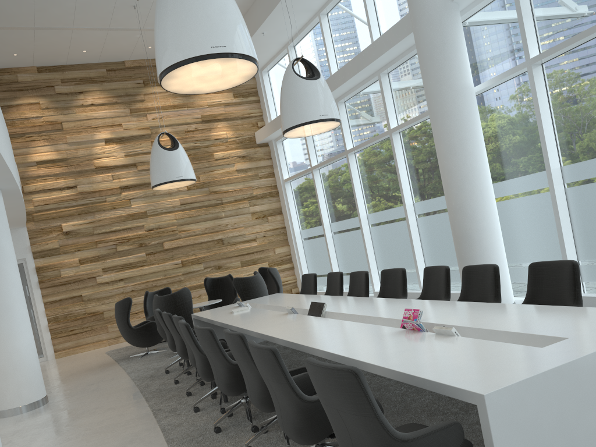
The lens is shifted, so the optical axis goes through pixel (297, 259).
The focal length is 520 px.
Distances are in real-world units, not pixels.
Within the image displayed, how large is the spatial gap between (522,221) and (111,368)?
7.13 m

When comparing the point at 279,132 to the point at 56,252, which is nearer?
the point at 56,252

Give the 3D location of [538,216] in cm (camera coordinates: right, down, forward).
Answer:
(328, -58, 704)

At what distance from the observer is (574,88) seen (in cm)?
617

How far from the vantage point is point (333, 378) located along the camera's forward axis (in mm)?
2287

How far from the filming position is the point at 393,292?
6.36 m

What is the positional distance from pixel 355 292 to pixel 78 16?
25.8 feet

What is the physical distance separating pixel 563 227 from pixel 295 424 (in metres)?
5.03

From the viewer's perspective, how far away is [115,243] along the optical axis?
12354mm

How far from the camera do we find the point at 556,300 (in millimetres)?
4121

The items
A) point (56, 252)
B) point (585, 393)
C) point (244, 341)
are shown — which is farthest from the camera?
point (56, 252)

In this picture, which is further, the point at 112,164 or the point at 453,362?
the point at 112,164

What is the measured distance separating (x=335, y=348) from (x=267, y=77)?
11341 mm

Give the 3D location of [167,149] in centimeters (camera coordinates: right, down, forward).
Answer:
(-247, -208, 978)

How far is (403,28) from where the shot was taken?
797 cm

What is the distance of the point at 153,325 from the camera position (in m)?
9.42

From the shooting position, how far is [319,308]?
5.64 meters

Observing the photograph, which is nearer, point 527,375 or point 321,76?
point 527,375

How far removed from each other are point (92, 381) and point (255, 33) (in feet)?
25.7

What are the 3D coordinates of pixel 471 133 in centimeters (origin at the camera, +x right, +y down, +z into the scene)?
(234, -170, 699)

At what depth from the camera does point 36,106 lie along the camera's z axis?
11918 mm

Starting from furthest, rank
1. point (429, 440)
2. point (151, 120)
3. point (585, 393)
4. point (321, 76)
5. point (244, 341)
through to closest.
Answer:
point (151, 120) → point (321, 76) → point (244, 341) → point (585, 393) → point (429, 440)

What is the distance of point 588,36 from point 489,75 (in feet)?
5.49
